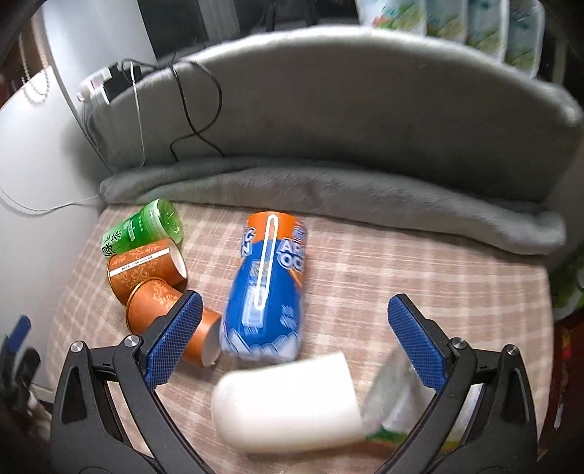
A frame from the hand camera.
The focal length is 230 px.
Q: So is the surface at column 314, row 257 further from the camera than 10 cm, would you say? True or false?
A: true
